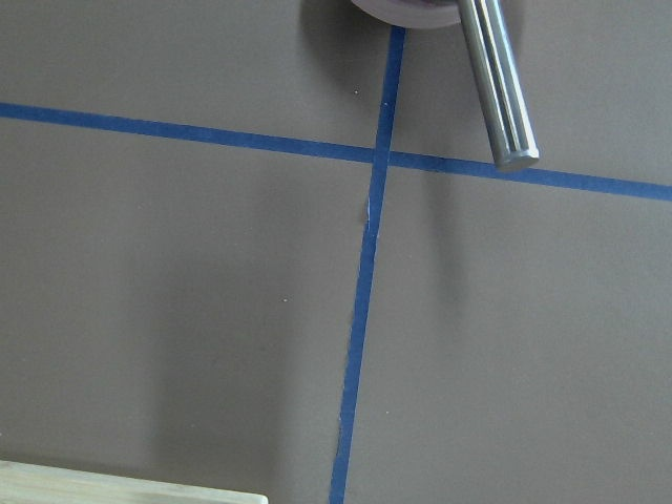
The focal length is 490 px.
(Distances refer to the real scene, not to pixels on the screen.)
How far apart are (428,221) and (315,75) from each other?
0.126 metres

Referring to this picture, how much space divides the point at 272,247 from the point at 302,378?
0.091 metres

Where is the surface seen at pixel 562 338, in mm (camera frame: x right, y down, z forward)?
(151, 59, 326)

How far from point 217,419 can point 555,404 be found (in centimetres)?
22.7

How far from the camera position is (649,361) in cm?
32.5

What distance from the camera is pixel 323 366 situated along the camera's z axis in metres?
0.327

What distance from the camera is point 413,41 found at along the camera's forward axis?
0.330 m

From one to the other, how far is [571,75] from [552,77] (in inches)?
0.51

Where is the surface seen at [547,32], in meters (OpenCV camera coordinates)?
(0.143, -0.149, 0.329)

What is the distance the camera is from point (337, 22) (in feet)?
1.085

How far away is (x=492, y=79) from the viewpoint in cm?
21.9

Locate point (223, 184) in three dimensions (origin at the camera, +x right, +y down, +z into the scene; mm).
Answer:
(-77, -45, 329)

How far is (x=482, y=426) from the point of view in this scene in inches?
12.80

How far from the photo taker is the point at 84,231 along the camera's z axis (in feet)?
1.082

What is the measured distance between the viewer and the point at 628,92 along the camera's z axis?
0.328 meters

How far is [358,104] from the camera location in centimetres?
32.9

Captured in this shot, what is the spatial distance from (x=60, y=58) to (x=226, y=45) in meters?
0.114

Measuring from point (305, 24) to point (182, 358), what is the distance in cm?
24.2
